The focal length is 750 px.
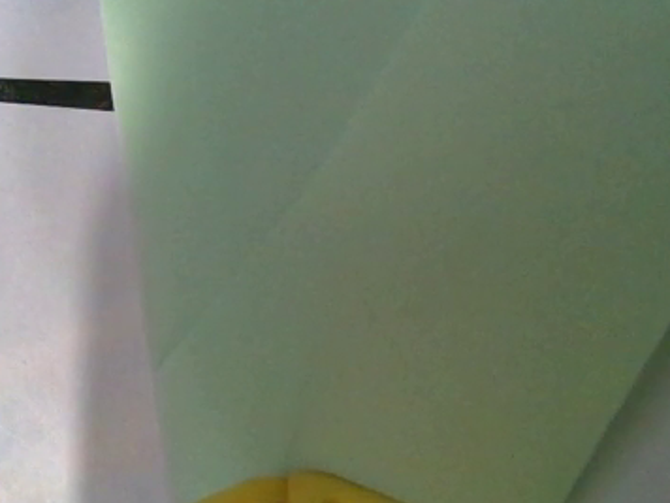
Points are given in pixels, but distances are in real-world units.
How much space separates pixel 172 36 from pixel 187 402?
51 mm

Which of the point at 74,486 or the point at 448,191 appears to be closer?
the point at 448,191

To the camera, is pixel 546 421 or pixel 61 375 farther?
pixel 61 375

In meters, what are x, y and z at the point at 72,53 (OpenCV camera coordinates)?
(-0.038, -0.028, 0.103)

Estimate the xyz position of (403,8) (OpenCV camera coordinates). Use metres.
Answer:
(0.006, -0.022, 0.068)

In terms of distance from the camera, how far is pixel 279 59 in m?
0.08

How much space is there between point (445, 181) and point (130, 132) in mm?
49

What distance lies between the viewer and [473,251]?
0.07 metres

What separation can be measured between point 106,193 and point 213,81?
30mm

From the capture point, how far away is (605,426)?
0.216 feet

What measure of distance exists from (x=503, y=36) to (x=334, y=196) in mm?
24

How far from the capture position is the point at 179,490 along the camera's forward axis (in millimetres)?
113

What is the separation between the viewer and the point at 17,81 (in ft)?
0.38

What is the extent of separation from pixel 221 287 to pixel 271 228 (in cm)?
1.3

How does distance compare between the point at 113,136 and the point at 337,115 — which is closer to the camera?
the point at 337,115

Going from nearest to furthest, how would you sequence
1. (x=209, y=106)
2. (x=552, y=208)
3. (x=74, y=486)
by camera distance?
1. (x=552, y=208)
2. (x=209, y=106)
3. (x=74, y=486)

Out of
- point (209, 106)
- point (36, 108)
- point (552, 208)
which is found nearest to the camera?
point (552, 208)

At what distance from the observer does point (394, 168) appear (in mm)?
73

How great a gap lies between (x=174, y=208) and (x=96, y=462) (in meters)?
0.06

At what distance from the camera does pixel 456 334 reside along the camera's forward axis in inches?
2.88

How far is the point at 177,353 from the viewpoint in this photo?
4.10 inches

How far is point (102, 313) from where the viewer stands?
0.378 ft

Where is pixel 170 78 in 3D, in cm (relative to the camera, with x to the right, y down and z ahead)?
(-2.1, -2.2, 9.1)
